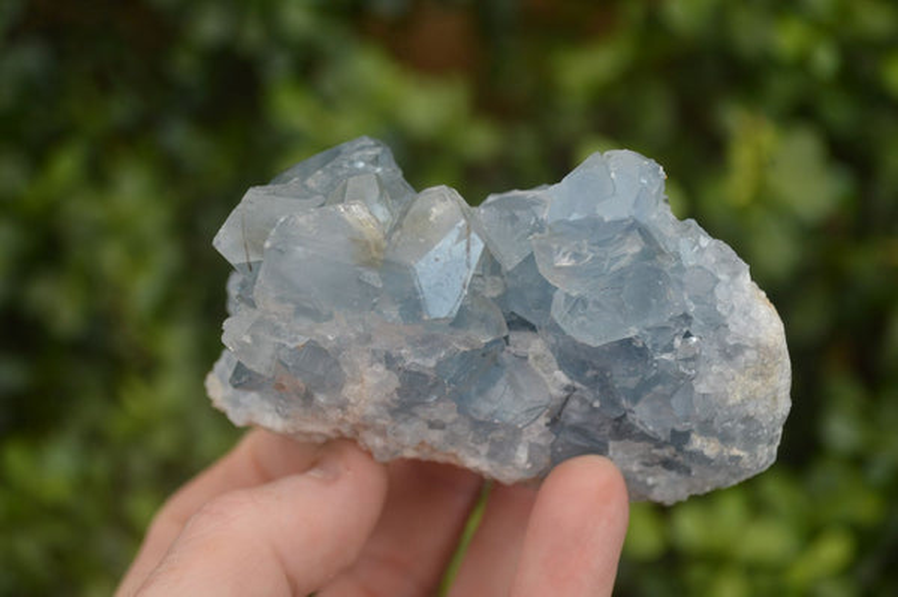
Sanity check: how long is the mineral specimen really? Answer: 9.8 centimeters
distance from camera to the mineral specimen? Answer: 24.3 centimeters
